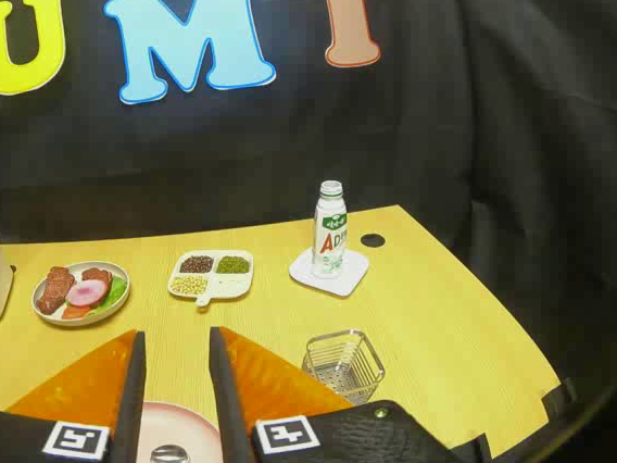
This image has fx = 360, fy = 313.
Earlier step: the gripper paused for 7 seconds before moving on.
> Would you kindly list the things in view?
Bottle, white coaster, divided dish of beans, plate of food, wire basket, pink plate, gripper, table, curtain, letters
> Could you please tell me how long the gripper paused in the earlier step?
The gripper paused for 7 seconds.
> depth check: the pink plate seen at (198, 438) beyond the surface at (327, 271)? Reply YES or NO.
NO
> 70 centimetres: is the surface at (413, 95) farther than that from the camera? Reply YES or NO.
YES
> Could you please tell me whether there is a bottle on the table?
Yes, there is a bottle on the table.
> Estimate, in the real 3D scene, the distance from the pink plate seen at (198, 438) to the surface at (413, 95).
93.5 centimetres
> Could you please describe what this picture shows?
A gripper with orange fingers reaches over a yellow table set with food, dishes, a bottle and a small wire basket, in front of a black curtain with colourful letters.
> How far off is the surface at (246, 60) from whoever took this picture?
71.5 centimetres
